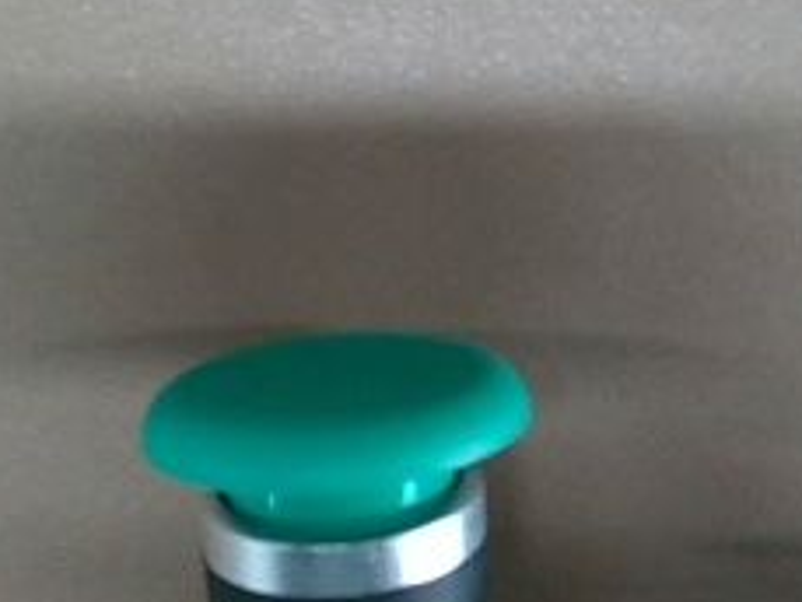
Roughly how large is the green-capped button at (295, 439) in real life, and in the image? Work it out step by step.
Physical span ≈ 3.7 cm
Edges: (145, 449), (526, 424)
Span in pixels = sqrt((526 - 145)^2 + (449 - 424)^2) = 382 px
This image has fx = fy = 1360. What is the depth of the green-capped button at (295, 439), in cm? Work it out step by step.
Distance = focal length * physical span / span in pixels = 1360 * 3.7 / 382 = 13.2 cm
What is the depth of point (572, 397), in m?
0.16
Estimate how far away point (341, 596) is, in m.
0.13
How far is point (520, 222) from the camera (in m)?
0.16
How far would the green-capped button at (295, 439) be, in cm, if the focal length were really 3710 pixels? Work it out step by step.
Distance = focal length * physical span / span in pixels = 3710 * 3.7 / 382 = 35.9 cm
